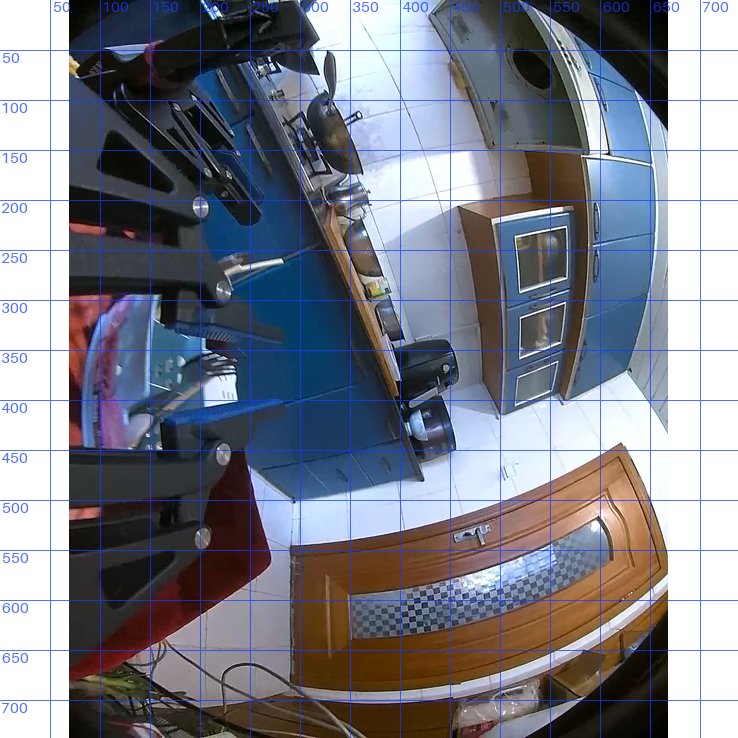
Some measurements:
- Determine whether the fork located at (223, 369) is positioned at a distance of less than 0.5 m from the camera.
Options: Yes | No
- Yes
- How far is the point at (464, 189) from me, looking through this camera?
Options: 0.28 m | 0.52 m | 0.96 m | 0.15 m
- 0.96 m
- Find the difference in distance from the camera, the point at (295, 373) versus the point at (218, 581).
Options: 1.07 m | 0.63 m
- 0.63 m
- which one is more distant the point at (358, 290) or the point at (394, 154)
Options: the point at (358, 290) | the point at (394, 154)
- the point at (394, 154)
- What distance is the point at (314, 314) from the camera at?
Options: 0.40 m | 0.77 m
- 0.77 m
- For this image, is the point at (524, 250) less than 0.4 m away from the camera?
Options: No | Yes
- No
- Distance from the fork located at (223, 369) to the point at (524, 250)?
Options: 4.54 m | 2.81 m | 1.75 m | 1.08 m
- 1.08 m
